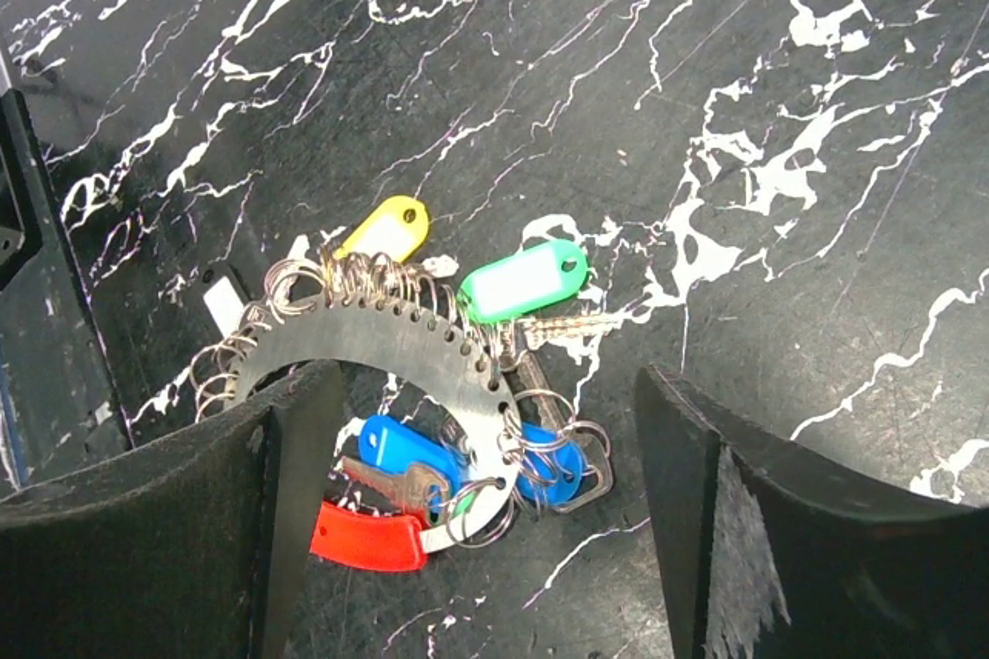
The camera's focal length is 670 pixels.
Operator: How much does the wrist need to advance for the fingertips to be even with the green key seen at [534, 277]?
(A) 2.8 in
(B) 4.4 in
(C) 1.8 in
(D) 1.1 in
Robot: A
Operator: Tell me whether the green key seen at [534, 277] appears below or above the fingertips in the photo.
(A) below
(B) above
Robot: B
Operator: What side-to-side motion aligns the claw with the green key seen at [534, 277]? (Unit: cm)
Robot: 1.4 cm to the right.
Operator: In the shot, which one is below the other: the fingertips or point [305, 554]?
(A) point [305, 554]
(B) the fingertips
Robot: A
